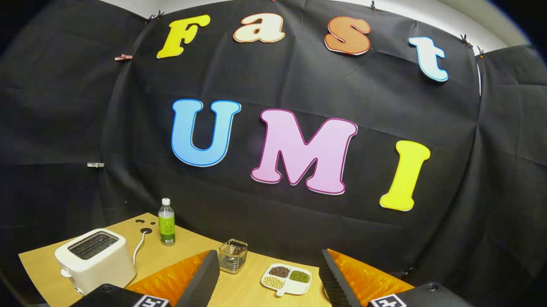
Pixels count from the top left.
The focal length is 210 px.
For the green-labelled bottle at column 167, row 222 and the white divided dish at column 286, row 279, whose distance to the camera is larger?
the green-labelled bottle
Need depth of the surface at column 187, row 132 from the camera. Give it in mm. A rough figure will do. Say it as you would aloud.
eight hundred twenty-three millimetres
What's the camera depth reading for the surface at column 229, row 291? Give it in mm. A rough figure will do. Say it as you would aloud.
four hundred fifty-five millimetres
